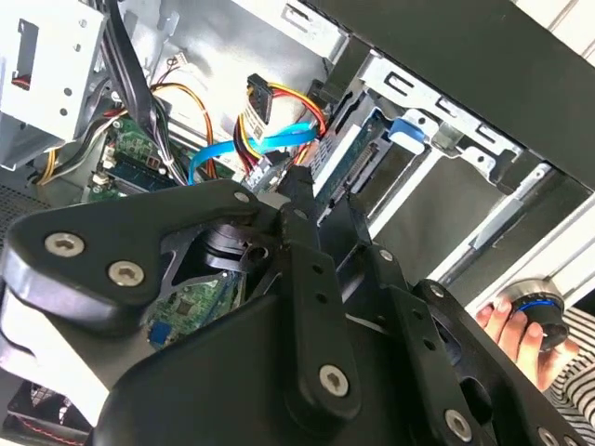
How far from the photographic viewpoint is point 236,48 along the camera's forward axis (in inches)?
11.63

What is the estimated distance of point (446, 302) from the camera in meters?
0.11

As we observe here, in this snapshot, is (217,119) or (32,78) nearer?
(32,78)

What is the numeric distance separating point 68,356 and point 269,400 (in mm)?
35

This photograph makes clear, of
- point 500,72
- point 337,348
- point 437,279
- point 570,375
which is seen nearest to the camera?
point 337,348

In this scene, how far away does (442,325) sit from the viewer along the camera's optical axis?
0.11m

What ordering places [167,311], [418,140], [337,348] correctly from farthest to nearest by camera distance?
[167,311] > [418,140] > [337,348]

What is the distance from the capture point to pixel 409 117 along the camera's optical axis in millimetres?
163

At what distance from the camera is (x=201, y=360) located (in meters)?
0.06

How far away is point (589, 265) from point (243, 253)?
45.2 cm

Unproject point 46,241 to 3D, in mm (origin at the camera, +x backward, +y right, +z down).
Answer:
(-66, -45, 4)

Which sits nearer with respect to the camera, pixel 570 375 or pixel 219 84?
pixel 219 84

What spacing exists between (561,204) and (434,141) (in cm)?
6.4

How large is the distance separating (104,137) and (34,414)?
0.804 ft

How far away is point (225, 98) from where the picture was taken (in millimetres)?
316

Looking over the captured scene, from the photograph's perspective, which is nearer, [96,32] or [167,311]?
[96,32]

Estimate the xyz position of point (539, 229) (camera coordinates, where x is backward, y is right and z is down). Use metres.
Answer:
(-0.174, 0.116, 0.004)

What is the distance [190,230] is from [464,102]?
0.388 ft

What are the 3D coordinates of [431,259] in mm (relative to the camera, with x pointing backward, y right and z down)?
(-246, 91, 26)

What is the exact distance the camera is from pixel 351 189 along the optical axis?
190 millimetres

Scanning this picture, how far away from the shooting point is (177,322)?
441 mm

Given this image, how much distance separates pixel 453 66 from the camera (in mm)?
138

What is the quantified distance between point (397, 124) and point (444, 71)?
1.29 inches
